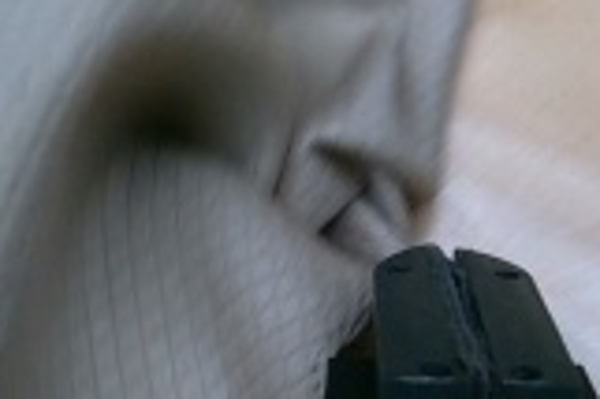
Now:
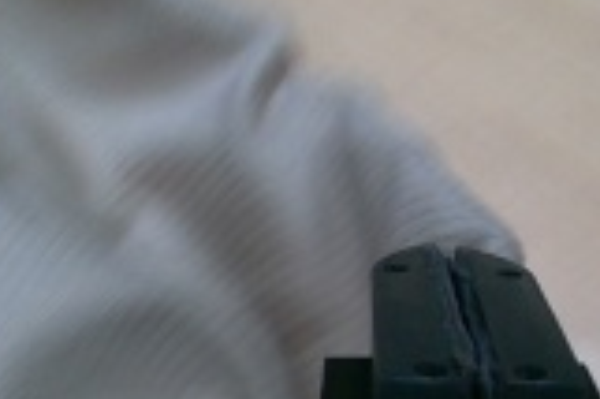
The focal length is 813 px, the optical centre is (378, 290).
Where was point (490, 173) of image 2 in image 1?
out of view
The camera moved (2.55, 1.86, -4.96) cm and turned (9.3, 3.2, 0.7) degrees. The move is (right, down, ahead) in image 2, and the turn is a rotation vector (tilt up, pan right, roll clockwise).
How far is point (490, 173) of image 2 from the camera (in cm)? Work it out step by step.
Match in image 1: out of view, so can't triangulate
Estimated depth ≈ 19.2 cm
